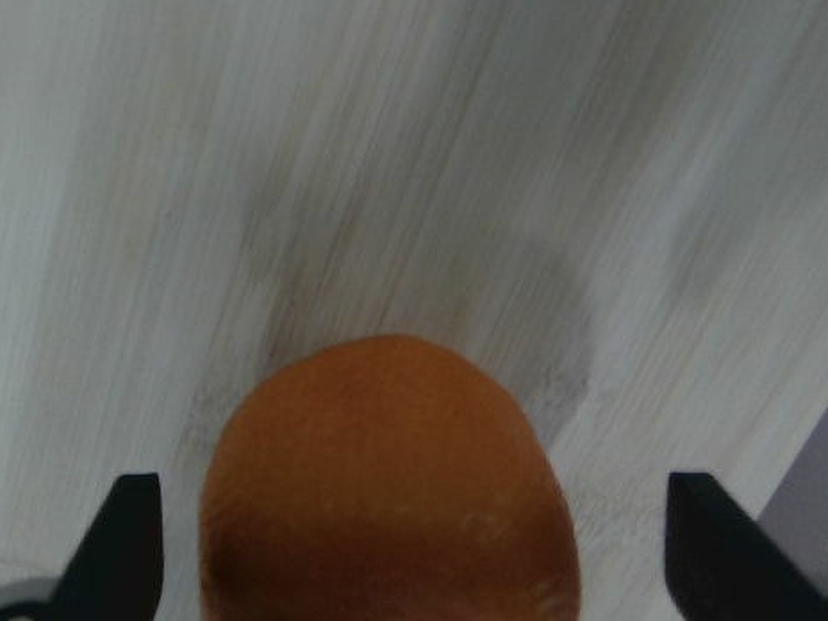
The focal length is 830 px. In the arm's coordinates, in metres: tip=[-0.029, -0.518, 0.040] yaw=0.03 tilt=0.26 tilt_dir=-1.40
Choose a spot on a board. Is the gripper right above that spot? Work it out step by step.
Board: pixel (213, 75)
Where the gripper would land: (389, 391)
Offset right in the image: about -0.035 m
Offset up in the image: about 0.076 m
Image right, in the arm's axes = (cos(yaw), sin(yaw)) = (cos(0.03), sin(0.03)) = (1.000, 0.030)
Image up, in the arm's axes = (-sin(yaw), cos(yaw)) = (-0.030, 1.000)
Move = offset right * image right + offset up * image up = -0.035 * (1.000, 0.030) + 0.076 * (-0.030, 1.000) = (-0.037, 0.075) m
Target = tip + move = (-0.029, -0.518) + (-0.037, 0.075) = (-0.066, -0.443) m
Distance to move = sqrt((-0.037)^2 + 0.075^2) = 0.084 m
Lined up (within 0.02 m)? 0.084 >= 0.02, so no
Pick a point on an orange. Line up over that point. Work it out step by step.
Orange: pixel (382, 489)
Where the gripper would land: (389, 391)
Offset right in the image: about -0.006 m
Offset up in the image: about 0.019 m, after correcting for the viewing angle (in raw pixels, the point is below the landing spot)
Image right, in the arm's axes = (cos(yaw), sin(yaw)) = (cos(0.03), sin(0.03)) = (1.000, 0.030)
Image up, in the arm's axes = (-sin(yaw), cos(yaw)) = (-0.030, 1.000)
Move = offset right * image right + offset up * image up = -0.006 * (1.000, 0.030) + 0.019 * (-0.030, 1.000) = (-0.007, 0.019) m
Target = tip + move = (-0.029, -0.518) + (-0.007, 0.019) = (-0.036, -0.499) m
Distance to move = sqrt((-0.007)^2 + 0.019^2) = 0.02025 m
Lined up already (within 0.02 m)? 0.02025 >= 0.02, so no
